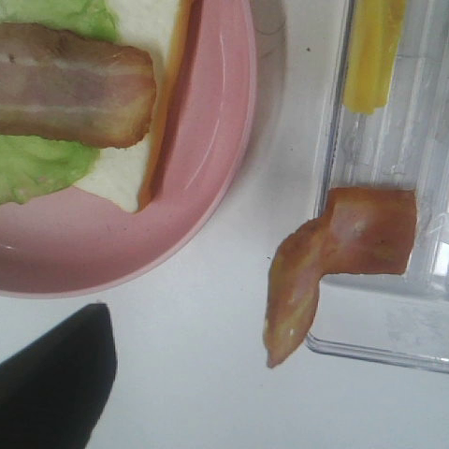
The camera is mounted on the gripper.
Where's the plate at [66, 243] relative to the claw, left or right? Left.
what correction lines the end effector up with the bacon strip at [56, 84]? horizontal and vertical Left 0.09 metres, then up 0.05 metres.
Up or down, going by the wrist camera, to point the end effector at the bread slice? Up.
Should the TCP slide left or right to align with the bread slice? Left.
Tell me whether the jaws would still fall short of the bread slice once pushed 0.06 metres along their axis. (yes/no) Yes.
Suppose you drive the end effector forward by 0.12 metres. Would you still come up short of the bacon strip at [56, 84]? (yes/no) No.
